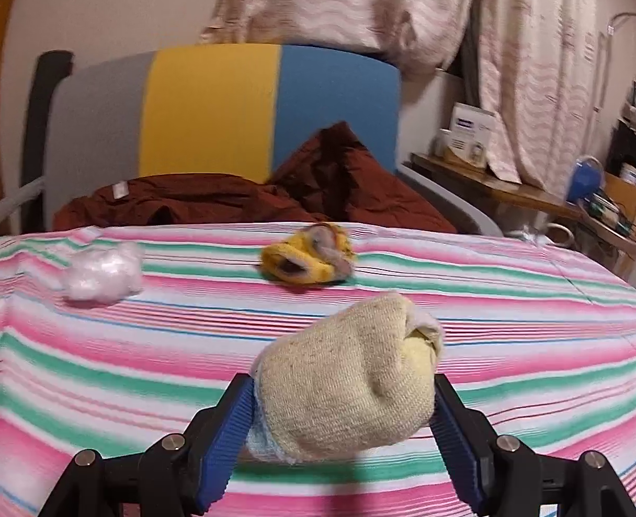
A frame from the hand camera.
Q: Which is closer: pixel column 570, row 361, pixel column 238, row 70? Answer in a sentence.
A: Of pixel column 570, row 361 and pixel column 238, row 70, the camera is closer to pixel column 570, row 361.
Q: depth of pixel column 137, row 280
Answer in a sentence.
A: From where the picture was taken, pixel column 137, row 280 is about 9.1 inches away.
Q: At what distance from the camera does pixel column 421, row 139 appear? Answer in a sentence.
A: The distance from the camera to pixel column 421, row 139 is 49.0 inches.
